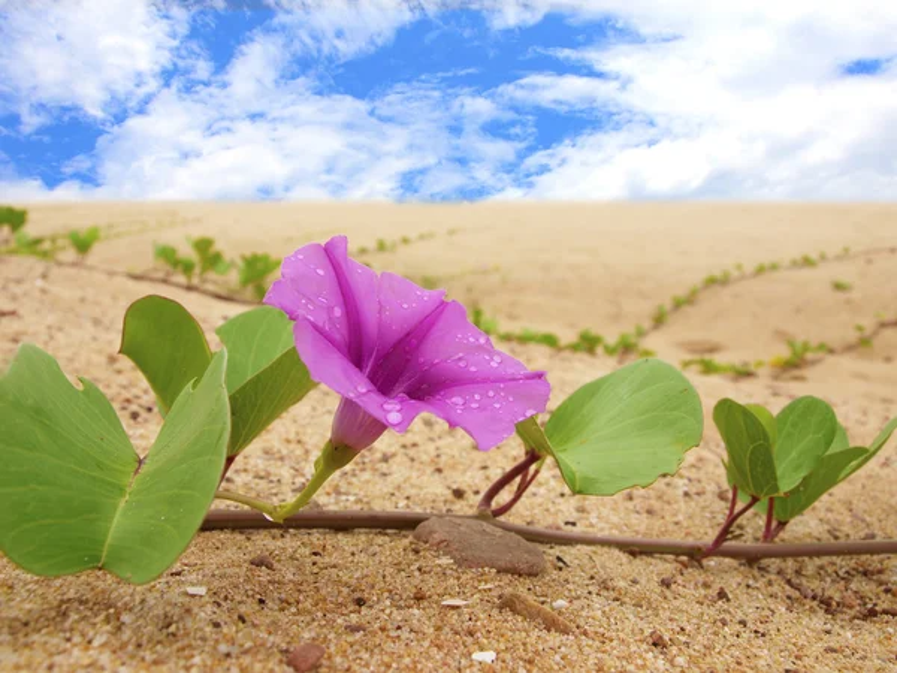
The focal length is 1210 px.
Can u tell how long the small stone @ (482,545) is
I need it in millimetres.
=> ~31 millimetres
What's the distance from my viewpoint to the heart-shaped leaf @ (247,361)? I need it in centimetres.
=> ~27.2 centimetres
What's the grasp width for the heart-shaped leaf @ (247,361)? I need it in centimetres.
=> ~4.1 centimetres
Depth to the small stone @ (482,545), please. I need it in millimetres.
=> ~285 millimetres
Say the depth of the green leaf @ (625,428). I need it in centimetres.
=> ~27.2 centimetres
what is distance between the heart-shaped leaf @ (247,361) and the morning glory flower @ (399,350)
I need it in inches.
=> ~2.0 inches
